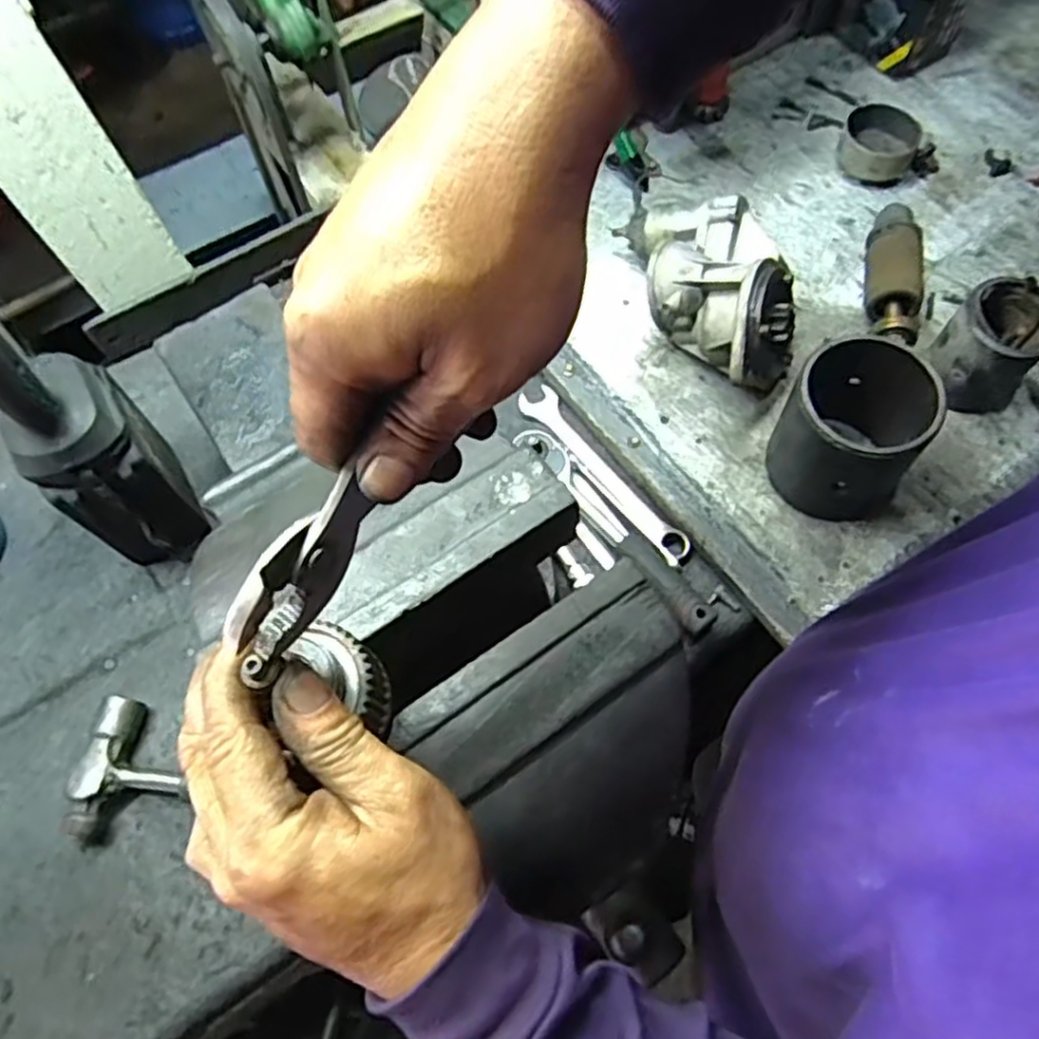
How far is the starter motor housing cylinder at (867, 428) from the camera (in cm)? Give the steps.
Edge pixels: (907, 347), (794, 509)
True size ≈ 16.3 cm
Size in the image = √((907 - 794)² + (509 - 347)²) = 198 px
Focal length ≈ 730 px
Distance = focal length × true size / size in the image = 730 × 16.3 / 198 = 60.1 cm
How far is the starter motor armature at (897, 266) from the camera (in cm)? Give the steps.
Edge pixels: (894, 203), (894, 337)
True size ≈ 12.7 cm
Size in the image = 337 - 203 = 134 px
Distance = focal length × true size / size in the image = 730 × 12.7 / 134 = 69.2 cm
